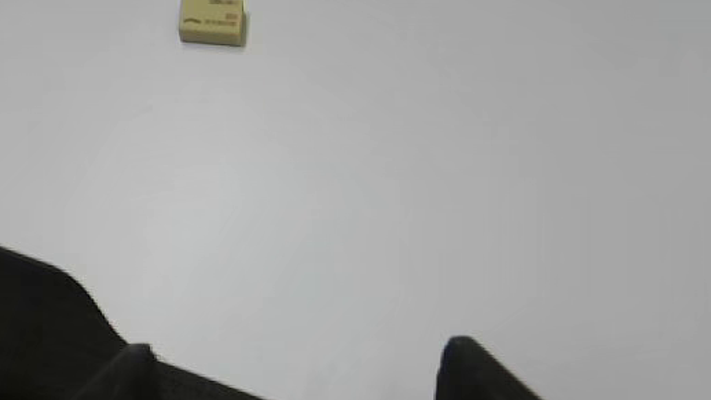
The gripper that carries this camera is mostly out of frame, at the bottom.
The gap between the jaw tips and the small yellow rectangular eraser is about 26.8 cm.
